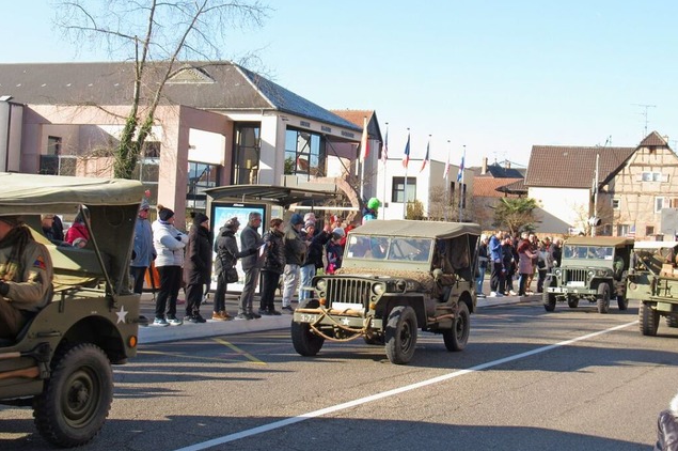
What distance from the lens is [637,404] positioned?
10.5 metres

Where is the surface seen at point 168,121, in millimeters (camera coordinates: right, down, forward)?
(-6434, -3921, 35379)

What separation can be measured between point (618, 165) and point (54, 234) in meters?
70.9

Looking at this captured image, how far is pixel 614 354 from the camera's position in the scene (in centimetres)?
1529

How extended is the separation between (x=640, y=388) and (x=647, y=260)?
28.7 ft

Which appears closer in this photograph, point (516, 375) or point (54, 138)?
point (516, 375)

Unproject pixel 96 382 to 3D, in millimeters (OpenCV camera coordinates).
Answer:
(-1933, 1248, 7493)

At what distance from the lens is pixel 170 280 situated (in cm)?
1501

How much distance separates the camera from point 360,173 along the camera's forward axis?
47093 millimetres

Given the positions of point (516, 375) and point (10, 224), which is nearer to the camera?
point (10, 224)

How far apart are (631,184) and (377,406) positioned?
7268 cm

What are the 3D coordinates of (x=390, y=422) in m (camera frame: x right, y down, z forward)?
(0.48, 1.86, 8.87)

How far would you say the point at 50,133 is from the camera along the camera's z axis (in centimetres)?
4085

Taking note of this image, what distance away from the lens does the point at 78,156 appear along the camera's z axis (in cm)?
3257

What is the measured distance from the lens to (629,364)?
1397 centimetres

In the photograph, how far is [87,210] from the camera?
799 cm

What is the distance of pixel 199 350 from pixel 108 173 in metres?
19.8

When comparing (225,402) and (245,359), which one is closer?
(225,402)

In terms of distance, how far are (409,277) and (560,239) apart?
75.6 feet

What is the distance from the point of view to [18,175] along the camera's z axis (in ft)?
24.6

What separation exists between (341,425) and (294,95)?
124 feet

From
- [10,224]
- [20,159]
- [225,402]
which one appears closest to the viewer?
[10,224]

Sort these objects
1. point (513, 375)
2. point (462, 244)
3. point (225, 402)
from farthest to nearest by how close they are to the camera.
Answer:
point (462, 244) > point (513, 375) > point (225, 402)
